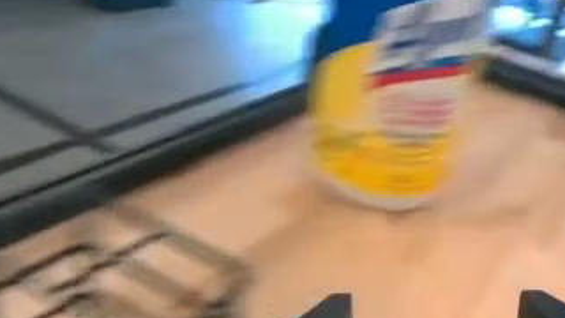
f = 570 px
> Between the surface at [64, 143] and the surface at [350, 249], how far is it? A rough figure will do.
My estimate is 207 centimetres.
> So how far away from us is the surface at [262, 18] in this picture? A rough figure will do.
Roughly 402 centimetres from the viewpoint.
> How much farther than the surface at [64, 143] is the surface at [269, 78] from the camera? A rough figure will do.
by 81 centimetres
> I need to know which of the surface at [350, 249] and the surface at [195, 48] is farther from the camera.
The surface at [195, 48] is the more distant one.
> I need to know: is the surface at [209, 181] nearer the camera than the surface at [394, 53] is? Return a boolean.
False
